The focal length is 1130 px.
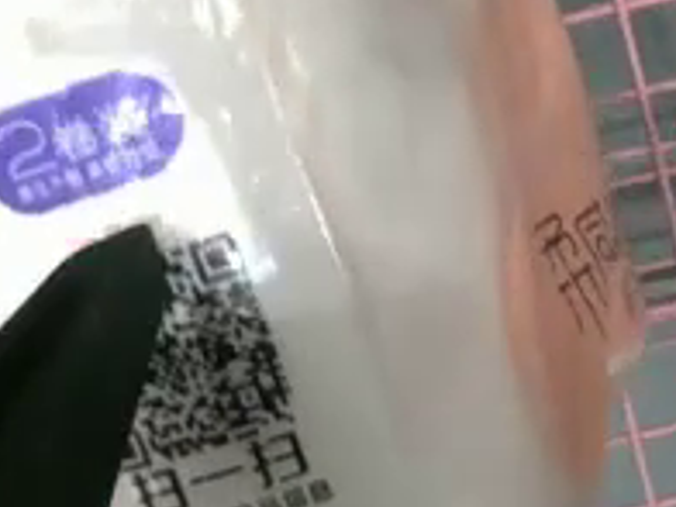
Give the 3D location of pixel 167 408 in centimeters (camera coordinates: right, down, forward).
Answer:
(-2.0, 1.9, 13.8)

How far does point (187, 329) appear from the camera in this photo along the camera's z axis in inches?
5.36

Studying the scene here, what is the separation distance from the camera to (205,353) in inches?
5.36

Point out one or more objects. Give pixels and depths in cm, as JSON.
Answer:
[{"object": "white pack", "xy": [284, 274], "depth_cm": 13.4}]

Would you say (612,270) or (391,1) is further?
(612,270)

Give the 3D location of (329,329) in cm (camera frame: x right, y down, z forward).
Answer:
(-0.1, 0.9, 13.5)

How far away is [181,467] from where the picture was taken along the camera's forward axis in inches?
5.45

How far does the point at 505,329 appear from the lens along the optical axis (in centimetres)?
15.0

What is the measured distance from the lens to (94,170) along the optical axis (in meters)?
0.134

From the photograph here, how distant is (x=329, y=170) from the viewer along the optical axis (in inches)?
5.35

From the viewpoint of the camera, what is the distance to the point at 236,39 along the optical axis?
0.132 m

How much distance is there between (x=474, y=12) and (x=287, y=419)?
0.227 feet

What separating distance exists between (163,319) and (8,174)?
0.96 inches

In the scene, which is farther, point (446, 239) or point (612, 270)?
point (612, 270)

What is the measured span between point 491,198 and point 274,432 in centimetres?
4.4

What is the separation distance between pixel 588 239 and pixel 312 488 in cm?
7.6

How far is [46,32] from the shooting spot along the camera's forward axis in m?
0.132
